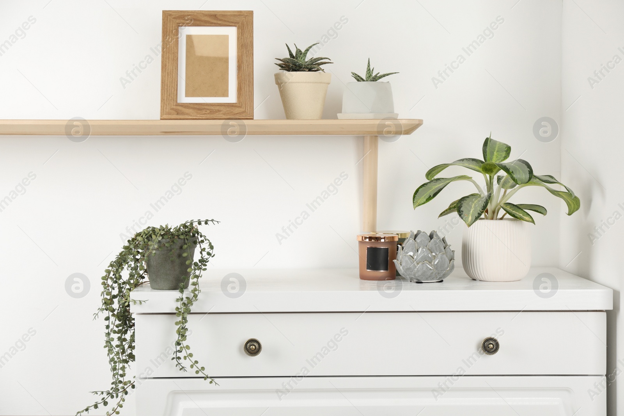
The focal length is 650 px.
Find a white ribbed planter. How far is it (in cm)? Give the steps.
Pixel: (497, 250)
Endpoints: (461, 255), (530, 245)
Size in pixels = sqrt((530 - 461)^2 + (255 - 245)^2) = 70 px
True size ≈ 14.7 cm
Distance = focal length * true size / size in pixels = 650 * 14.7 / 70 = 136.5 cm
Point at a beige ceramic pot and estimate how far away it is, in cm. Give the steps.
Pixel: (302, 93)
Endpoints: (275, 79), (324, 105)
Size in pixels = sqrt((324 - 275)^2 + (105 - 79)^2) = 55 px
True size ≈ 12.4 cm
Distance = focal length * true size / size in pixels = 650 * 12.4 / 55 = 146.5 cm
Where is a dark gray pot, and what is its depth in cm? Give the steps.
Pixel: (170, 265)
Endpoints: (155, 288), (183, 240)
Size in pixels = sqrt((183 - 155)^2 + (288 - 240)^2) = 56 px
True size ≈ 11.1 cm
Distance = focal length * true size / size in pixels = 650 * 11.1 / 56 = 128.8 cm
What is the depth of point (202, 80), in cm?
142.3
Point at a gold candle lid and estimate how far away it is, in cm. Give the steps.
Pixel: (377, 237)
Endpoints: (357, 237), (398, 238)
Size in pixels = sqrt((398 - 357)^2 + (238 - 237)^2) = 41 px
True size ≈ 8.7 cm
Distance = focal length * true size / size in pixels = 650 * 8.7 / 41 = 137.9 cm
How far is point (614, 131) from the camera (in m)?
1.312
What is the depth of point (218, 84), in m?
1.426
